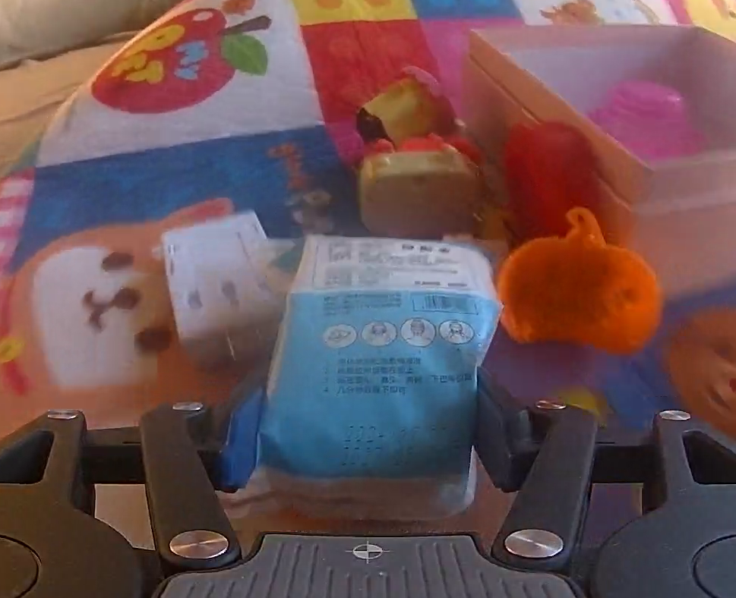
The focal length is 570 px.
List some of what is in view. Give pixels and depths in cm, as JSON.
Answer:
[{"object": "red toy", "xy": [551, 167], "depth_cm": 21.2}, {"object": "white packet", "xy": [213, 288], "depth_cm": 22.2}, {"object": "colourful cloth", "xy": [213, 83], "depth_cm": 36.0}, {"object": "orange toy", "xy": [581, 288], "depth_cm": 18.4}]

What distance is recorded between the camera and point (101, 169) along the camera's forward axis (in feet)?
1.059

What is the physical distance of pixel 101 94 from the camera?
1.154 feet

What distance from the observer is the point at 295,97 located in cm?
37.0

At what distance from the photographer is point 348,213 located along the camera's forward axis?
0.950 ft

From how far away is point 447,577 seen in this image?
0.195 ft

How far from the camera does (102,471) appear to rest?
0.082m

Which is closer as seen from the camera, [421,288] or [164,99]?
[421,288]

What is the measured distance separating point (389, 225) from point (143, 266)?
0.119 metres

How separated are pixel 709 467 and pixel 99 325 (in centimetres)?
22.8

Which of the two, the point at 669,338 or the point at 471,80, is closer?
the point at 669,338

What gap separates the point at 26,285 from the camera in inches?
9.60

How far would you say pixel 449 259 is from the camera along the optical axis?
0.535 ft

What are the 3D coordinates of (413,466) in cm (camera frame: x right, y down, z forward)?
(1.0, 3.8, 12.3)

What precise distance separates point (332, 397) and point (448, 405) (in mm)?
27

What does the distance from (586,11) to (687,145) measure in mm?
217

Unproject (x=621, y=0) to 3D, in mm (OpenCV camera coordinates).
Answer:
(256, -292, 467)

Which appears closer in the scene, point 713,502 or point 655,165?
point 713,502
